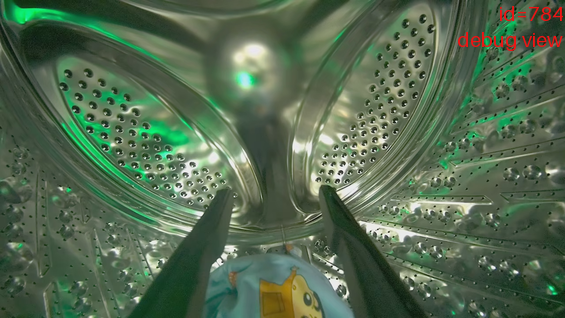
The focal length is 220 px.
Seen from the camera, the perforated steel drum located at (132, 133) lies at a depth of 28.5 centimeters.
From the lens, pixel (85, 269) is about 22.2 centimeters away.
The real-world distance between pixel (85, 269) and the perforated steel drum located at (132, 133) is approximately 16.4 centimeters.
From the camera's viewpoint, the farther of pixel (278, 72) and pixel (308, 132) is pixel (308, 132).
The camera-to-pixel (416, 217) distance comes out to 28.2 centimeters.
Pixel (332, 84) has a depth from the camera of 27.1 centimeters.
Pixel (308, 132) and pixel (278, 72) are 9.0 centimeters apart.
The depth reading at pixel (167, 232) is 32.8 centimeters.
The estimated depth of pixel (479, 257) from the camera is 20.9 centimeters.
